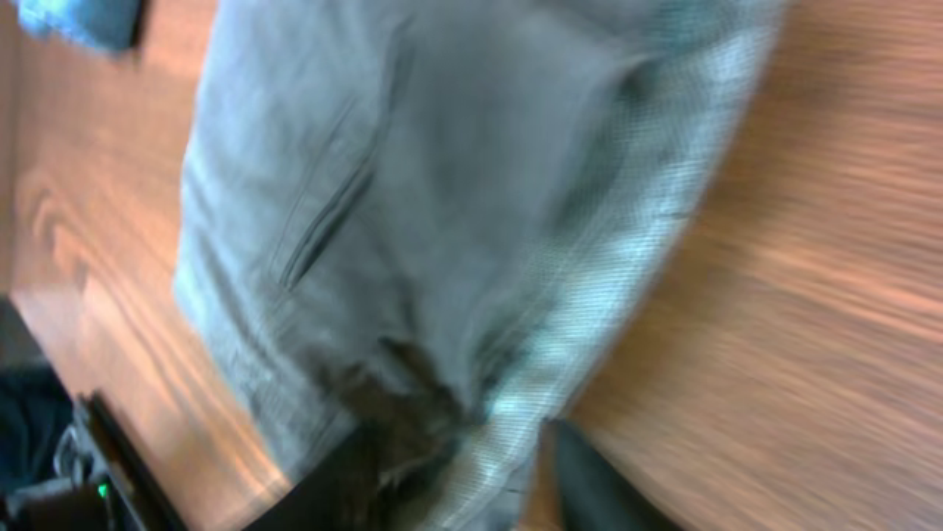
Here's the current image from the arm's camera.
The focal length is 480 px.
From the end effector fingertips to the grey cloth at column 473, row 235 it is 124 millimetres.
